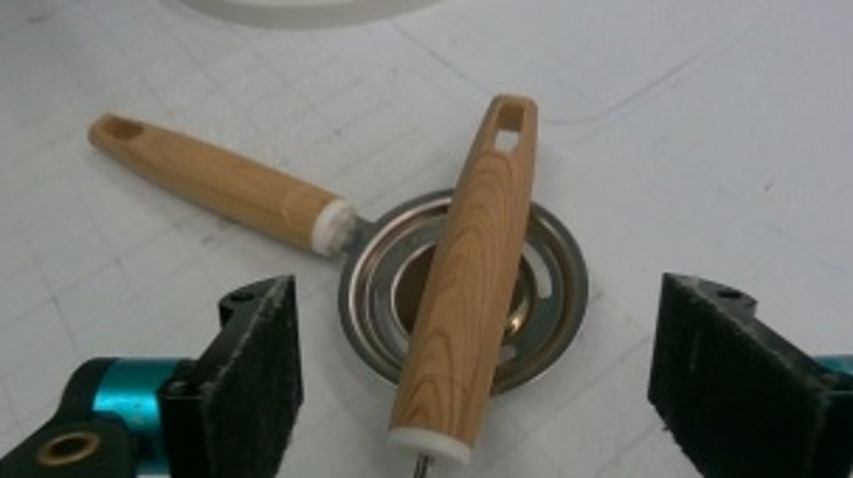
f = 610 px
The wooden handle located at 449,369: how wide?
About 2.2 cm

